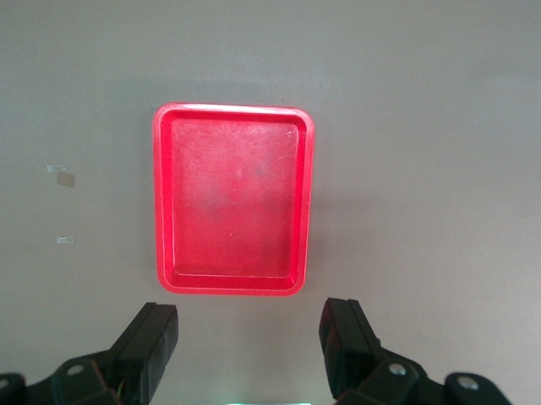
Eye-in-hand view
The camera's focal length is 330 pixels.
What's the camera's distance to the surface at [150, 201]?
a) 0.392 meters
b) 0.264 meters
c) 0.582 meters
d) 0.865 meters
c) 0.582 meters

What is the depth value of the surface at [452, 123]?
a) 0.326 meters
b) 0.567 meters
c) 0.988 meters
b) 0.567 meters

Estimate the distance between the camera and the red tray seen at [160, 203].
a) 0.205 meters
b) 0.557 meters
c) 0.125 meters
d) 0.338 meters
b) 0.557 meters

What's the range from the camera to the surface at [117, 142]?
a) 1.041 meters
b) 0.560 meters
b) 0.560 meters

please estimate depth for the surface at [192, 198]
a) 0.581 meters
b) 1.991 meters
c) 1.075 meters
a) 0.581 meters

